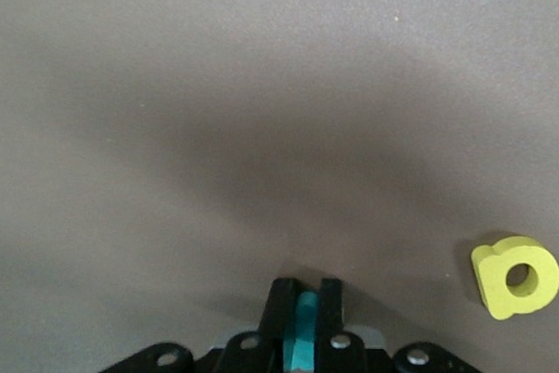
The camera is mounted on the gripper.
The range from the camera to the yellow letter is 151 mm.
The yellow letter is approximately 26 mm in width.
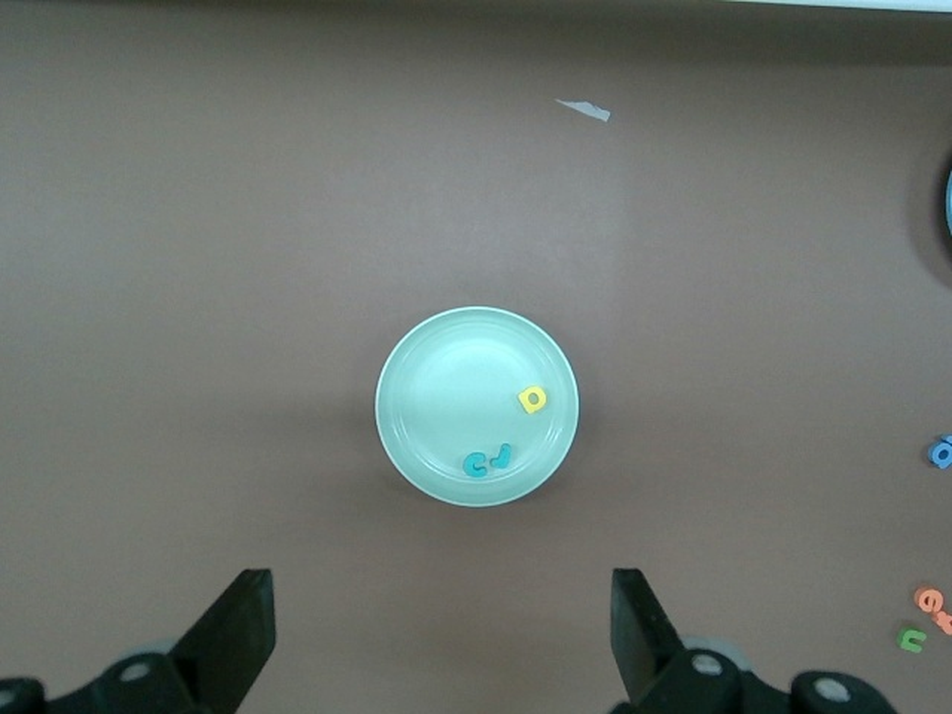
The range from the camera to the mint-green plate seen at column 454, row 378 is 581 mm.
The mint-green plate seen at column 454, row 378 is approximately 197 mm in width.
